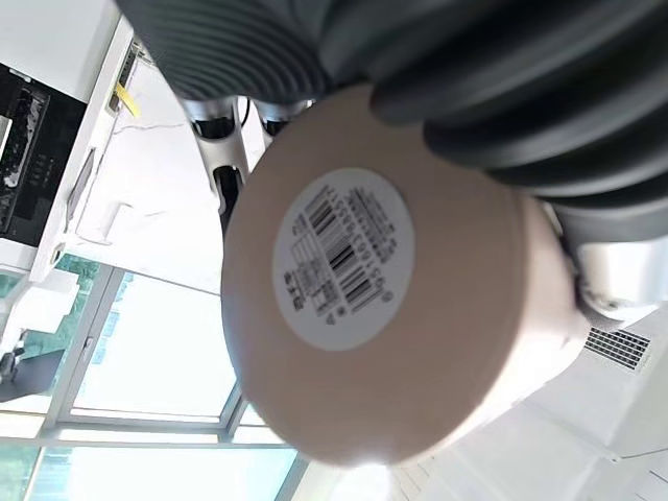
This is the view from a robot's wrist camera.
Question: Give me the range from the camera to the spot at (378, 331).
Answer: 7.7 cm

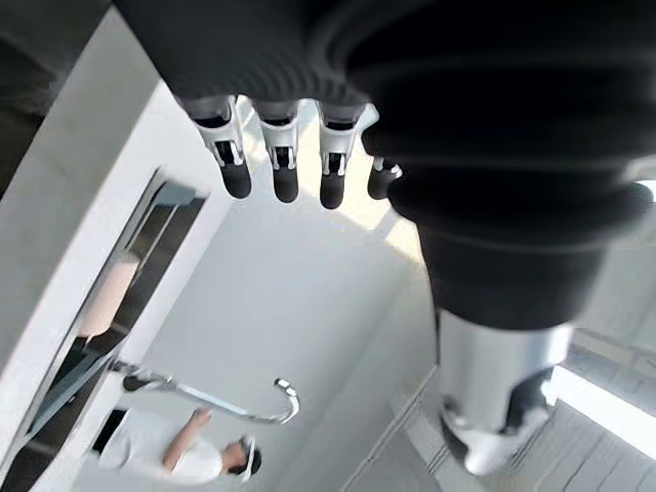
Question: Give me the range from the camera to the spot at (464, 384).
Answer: 8.6 cm

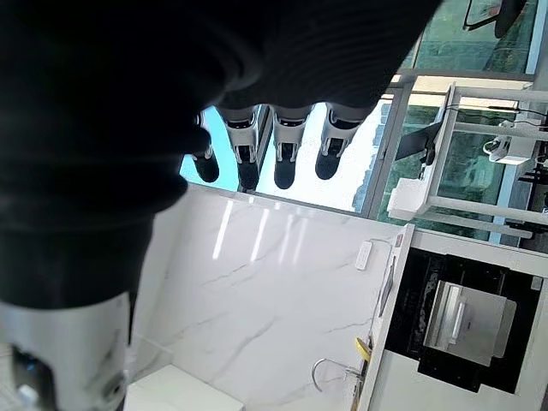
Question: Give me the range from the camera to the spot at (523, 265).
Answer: 103.7 cm

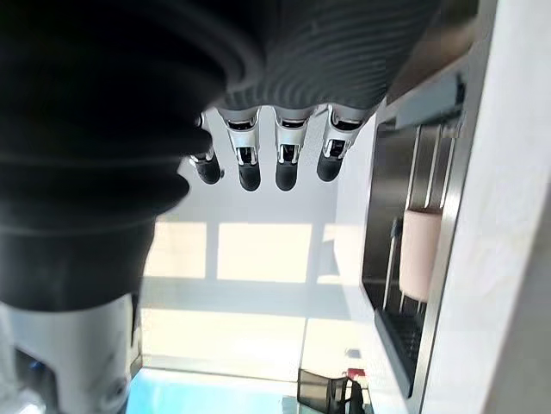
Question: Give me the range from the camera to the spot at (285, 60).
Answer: 8.3 cm

